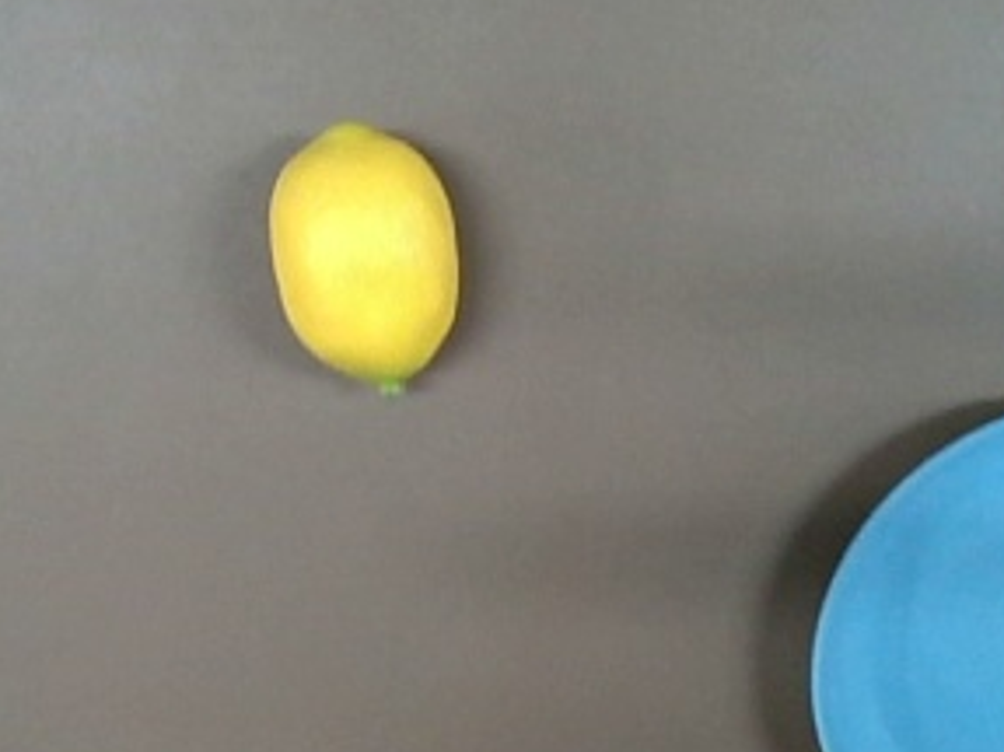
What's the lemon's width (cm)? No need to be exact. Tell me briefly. To grasp the lemon, the gripper must open about 6cm.
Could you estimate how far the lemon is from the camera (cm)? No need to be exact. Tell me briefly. Along the camera's viewing axis, the lemon is 44cm out.
